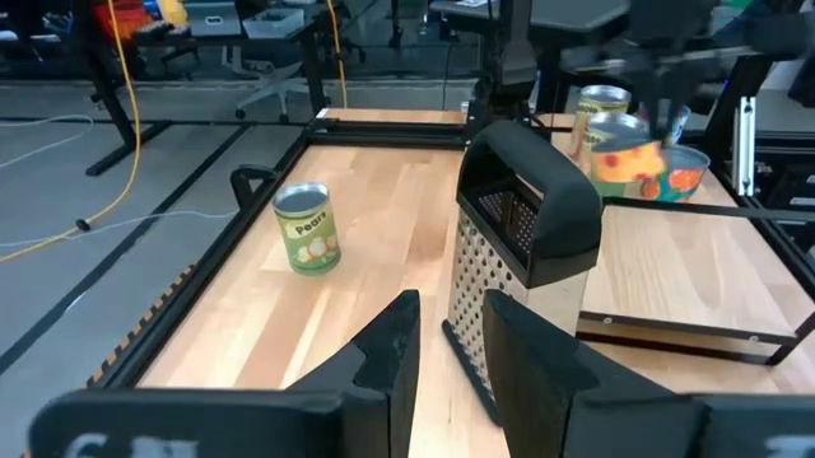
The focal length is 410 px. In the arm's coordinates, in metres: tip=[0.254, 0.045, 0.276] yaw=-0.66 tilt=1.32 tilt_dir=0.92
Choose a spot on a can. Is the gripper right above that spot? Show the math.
Can: pixel (301, 204)
Going straight down, the gripper lands: below the image
Gap right in the image ≈ -0.144 m
Gap up in the image ≈ 0.337 m
Image right, in the arm's axes = (cos(yaw), sin(yaw)) = (cos(-0.66), sin(-0.66)) = (0.790, -0.613)
Image up, in the arm's axes = (-sin(yaw), cos(yaw)) = (0.613, 0.790)
Move = gap right · image right + gap up · image up = -0.144 · (0.790, -0.613) + 0.337 · (0.613, 0.790) = (0.093, 0.355) m
Target = tip + move = (0.254, 0.045) + (0.093, 0.355) = (0.347, 0.400) m
Length of the move = √(0.093² + 0.355²) = 0.367 m
Lined up (within 0.02 m)? 0.367 ≥ 0.02, so no
